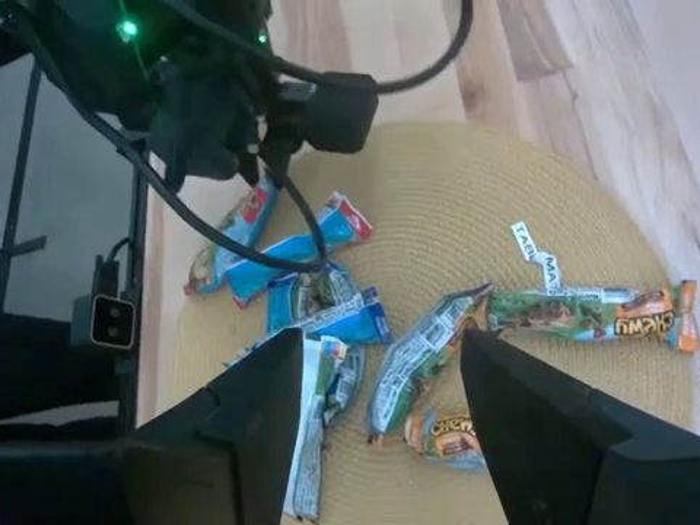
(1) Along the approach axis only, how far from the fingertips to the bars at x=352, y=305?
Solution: ~0.206 m
